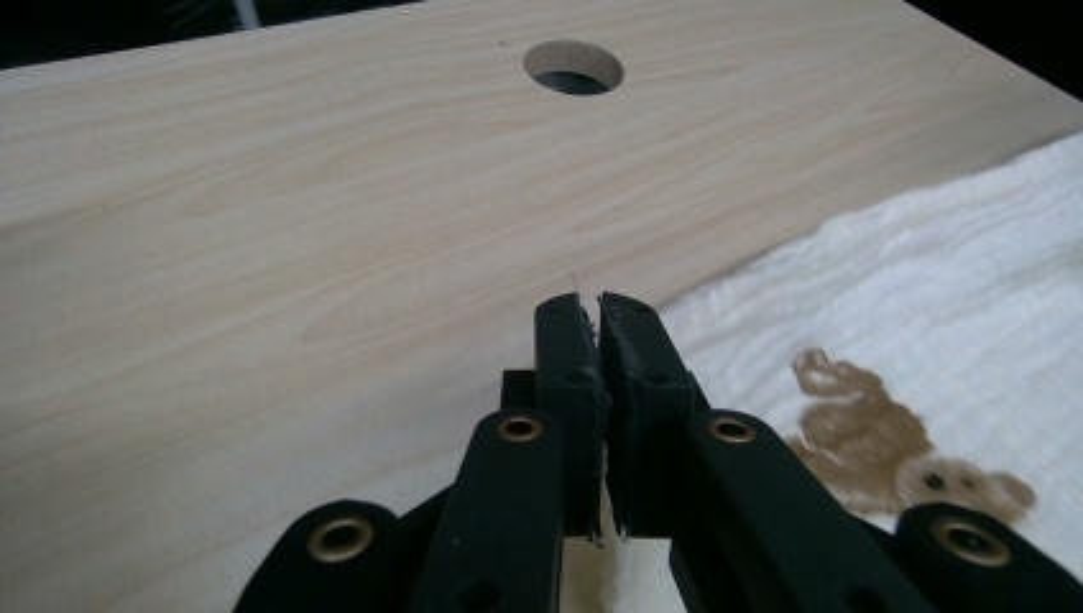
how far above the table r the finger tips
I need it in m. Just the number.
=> 0.05
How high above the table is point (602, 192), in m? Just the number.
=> 0.00
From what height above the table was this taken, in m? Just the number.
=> 0.15
